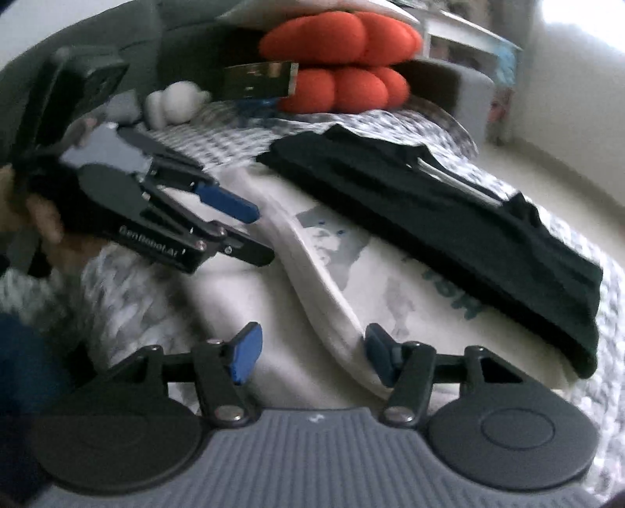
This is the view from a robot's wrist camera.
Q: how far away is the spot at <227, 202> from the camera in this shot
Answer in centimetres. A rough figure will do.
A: 22 cm
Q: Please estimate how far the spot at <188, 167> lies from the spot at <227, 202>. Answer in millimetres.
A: 43 mm
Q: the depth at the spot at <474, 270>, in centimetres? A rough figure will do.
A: 19 cm
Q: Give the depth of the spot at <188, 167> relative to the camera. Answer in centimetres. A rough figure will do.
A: 20 cm
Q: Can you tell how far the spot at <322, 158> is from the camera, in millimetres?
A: 322 mm
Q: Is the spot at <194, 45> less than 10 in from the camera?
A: no
